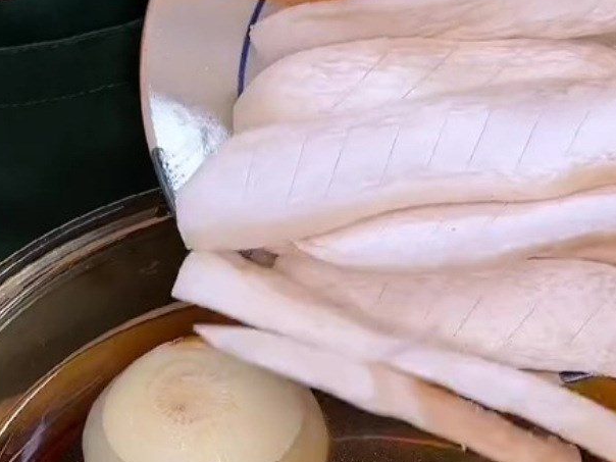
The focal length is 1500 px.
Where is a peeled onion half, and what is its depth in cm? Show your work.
Location: (203, 446)
Endpoints: (83, 433), (325, 460)
Span in pixels = √((325 − 83)² + (460 − 433)²) = 244 px
Physical span ≈ 7.5 cm
Distance from the camera = focal length × physical span / span in pixels = 1500 × 7.5 / 244 = 46.1 cm
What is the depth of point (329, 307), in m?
0.455
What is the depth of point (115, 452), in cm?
46.2
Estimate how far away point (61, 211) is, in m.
0.537
